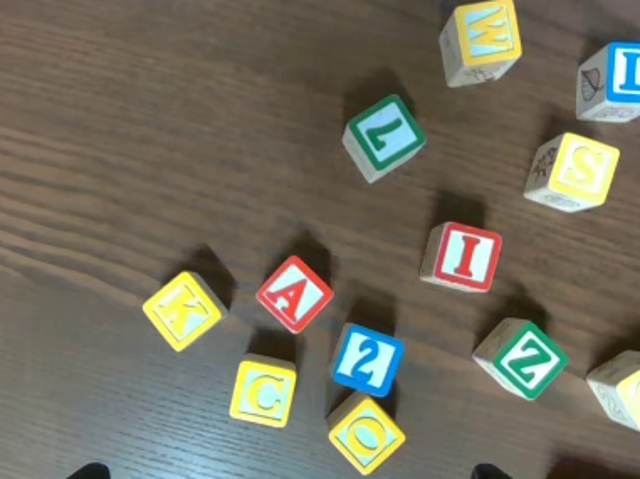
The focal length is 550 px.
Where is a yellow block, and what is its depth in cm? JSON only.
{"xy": [264, 392], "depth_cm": 27.7}
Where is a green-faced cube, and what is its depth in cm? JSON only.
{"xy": [383, 140], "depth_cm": 27.4}
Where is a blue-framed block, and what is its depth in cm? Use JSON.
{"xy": [372, 380], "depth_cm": 27.6}
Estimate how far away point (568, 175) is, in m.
0.273
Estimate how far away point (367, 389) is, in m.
0.276
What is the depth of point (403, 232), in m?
0.305
